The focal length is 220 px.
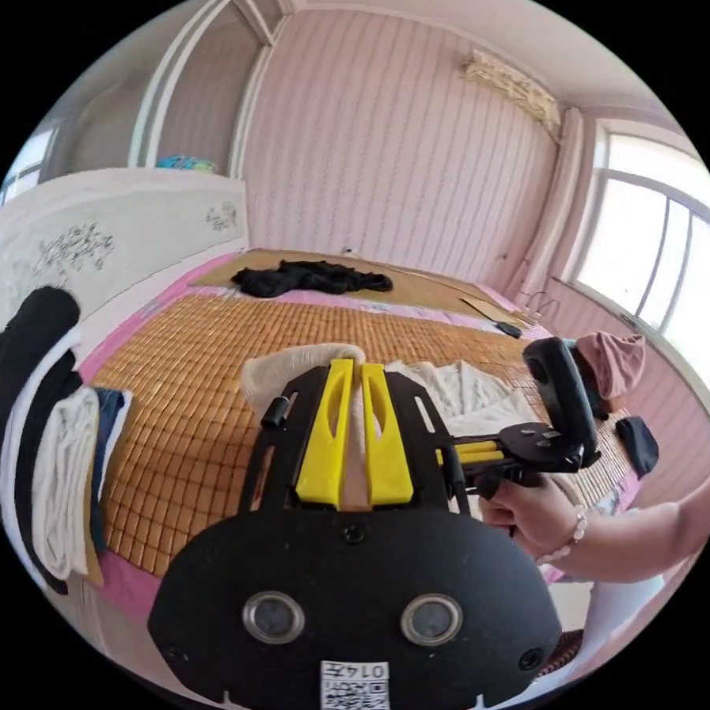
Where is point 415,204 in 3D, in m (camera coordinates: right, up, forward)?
(0.494, 1.248, 1.567)

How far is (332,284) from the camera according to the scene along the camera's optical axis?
1027 millimetres

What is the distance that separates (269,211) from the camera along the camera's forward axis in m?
1.538

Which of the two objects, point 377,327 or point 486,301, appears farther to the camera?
point 486,301

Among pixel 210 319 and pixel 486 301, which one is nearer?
pixel 210 319

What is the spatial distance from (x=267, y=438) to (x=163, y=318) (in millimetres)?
887

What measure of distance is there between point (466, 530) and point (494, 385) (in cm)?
72.0

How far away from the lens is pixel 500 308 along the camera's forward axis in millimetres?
1448

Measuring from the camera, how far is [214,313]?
72.2 cm

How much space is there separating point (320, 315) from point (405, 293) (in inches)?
24.72

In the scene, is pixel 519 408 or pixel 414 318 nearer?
pixel 519 408

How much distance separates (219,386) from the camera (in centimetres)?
45.4

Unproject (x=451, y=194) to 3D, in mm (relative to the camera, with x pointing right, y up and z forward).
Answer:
(802, 1365, 1494)

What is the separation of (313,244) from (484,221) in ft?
5.093

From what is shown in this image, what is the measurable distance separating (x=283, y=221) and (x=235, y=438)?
1796 mm

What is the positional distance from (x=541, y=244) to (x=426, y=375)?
2.142 metres

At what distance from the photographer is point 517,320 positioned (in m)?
1.290

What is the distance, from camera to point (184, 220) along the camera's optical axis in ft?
2.654

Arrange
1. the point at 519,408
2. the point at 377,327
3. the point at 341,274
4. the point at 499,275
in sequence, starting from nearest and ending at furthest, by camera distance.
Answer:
the point at 519,408 → the point at 377,327 → the point at 341,274 → the point at 499,275

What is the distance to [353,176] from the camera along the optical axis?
1423 millimetres

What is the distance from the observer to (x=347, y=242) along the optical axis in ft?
5.744

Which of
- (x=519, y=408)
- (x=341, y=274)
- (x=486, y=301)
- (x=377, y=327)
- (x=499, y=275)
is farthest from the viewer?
(x=499, y=275)

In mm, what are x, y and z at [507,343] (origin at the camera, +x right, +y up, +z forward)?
(741, 56, 933)
